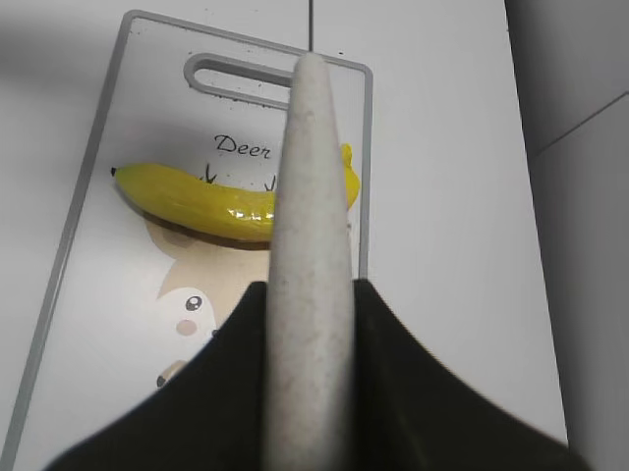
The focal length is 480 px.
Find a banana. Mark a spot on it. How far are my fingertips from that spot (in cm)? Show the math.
Where the fingertips would meet: pixel (311, 318), depth ~ 12.1 cm
Banana: pixel (197, 201), depth ~ 33.9 cm
Forward = object depth - fingertip depth = 33.9 - 12.1 = 21.8 cm
Right of the fingertips ~ -8.2 cm
Down from the fingertips ~ -3.6 cm
Straight-line distance = sqrt(forward**2 + right**2 + down**2) = sqrt(21.8**2 + (-8.2)**2 + (-3.6)**2) = 23.6 cm
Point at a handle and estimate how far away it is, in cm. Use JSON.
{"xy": [239, 78], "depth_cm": 42.6}
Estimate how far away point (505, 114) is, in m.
0.490
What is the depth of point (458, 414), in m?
0.066
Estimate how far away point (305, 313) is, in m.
0.094
